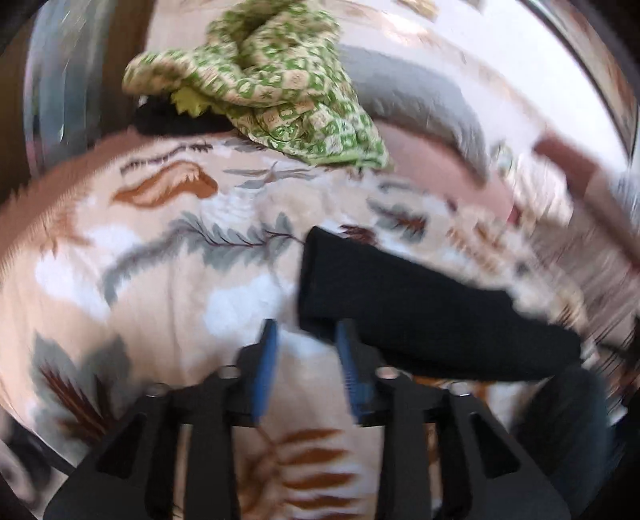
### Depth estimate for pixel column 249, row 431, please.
11.9 cm

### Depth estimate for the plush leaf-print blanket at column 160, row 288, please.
16.8 cm

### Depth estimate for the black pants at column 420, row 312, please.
19.0 cm

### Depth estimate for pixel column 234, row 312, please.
17.7 cm

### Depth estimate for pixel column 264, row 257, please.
22.8 cm

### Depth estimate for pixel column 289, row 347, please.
17.0 cm

